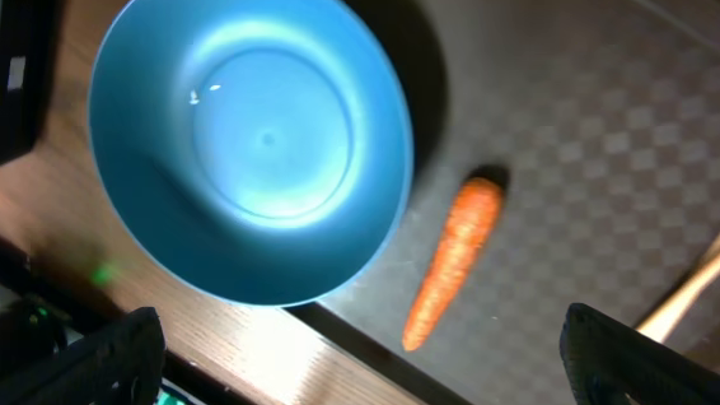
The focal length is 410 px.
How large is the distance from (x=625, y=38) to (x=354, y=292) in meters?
0.229

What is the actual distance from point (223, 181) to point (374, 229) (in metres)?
0.122

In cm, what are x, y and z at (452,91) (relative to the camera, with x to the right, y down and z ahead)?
(5.5, -6.7, 24.7)

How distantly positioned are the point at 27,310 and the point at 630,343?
0.430 m

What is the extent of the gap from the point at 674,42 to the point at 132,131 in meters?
0.325

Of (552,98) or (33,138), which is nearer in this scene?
(552,98)

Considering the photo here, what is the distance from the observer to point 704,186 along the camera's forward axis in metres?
0.238

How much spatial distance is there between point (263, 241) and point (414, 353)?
14.0 centimetres

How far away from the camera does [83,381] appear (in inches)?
2.70

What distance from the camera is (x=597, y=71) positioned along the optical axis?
22.9 centimetres

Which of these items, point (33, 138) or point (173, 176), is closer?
point (173, 176)

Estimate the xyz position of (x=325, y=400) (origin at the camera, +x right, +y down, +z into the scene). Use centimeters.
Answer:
(-2.9, 16.5, 34.7)

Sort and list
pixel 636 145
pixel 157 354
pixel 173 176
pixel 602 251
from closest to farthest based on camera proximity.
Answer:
pixel 157 354 → pixel 636 145 → pixel 602 251 → pixel 173 176

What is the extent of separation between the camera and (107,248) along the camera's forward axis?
1.128 feet

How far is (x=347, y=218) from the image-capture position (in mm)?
273

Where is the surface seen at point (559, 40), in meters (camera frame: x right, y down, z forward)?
(0.111, -0.090, 0.228)

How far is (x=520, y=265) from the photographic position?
0.274 metres

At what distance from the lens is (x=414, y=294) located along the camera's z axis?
297 millimetres

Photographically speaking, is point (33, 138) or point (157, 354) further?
point (33, 138)

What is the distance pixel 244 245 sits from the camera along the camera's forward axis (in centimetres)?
29.8

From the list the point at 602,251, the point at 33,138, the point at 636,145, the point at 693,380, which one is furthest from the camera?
the point at 33,138

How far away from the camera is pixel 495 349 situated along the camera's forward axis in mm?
298

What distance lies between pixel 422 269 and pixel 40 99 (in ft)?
1.041
